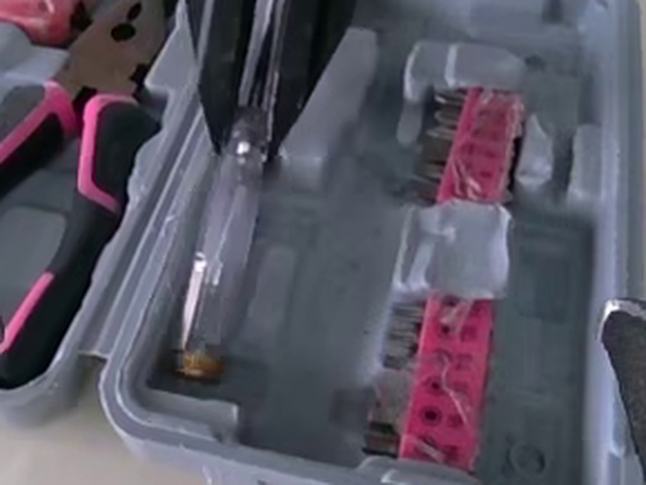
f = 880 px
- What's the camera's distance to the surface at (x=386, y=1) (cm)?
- Maybe 31.0 centimetres.
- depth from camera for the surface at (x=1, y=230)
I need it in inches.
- Estimated at 9.4 inches.
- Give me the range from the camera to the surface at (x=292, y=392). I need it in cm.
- I'd estimate 21.7 centimetres.
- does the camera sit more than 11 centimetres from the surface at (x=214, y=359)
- yes
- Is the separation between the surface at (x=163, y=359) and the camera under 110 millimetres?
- no
